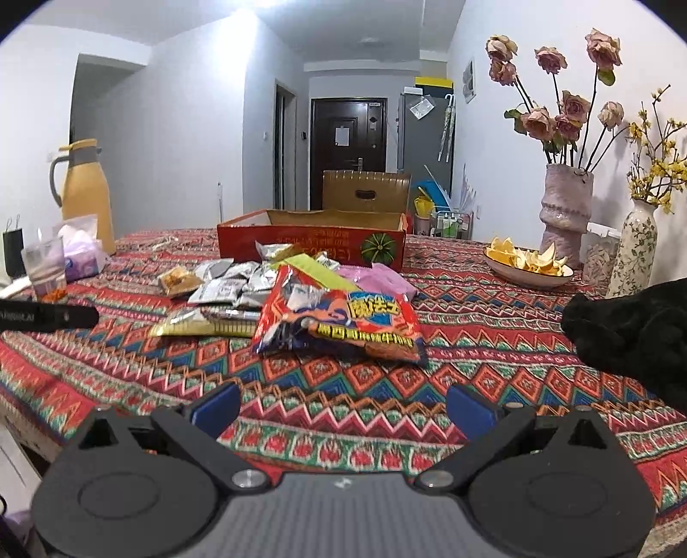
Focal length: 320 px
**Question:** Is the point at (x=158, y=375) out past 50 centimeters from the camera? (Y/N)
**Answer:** N

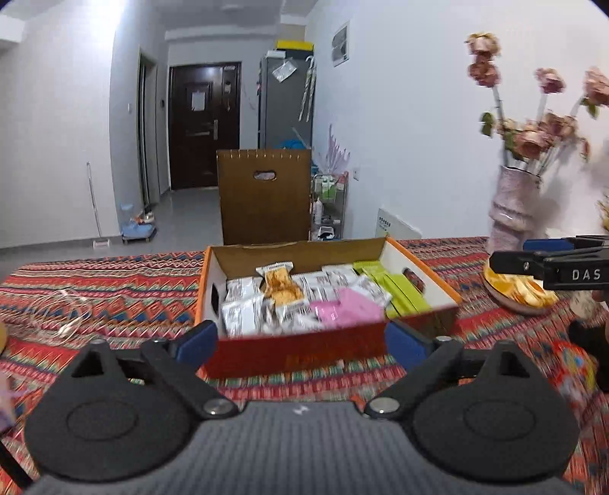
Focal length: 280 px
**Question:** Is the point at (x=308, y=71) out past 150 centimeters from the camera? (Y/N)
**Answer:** Y

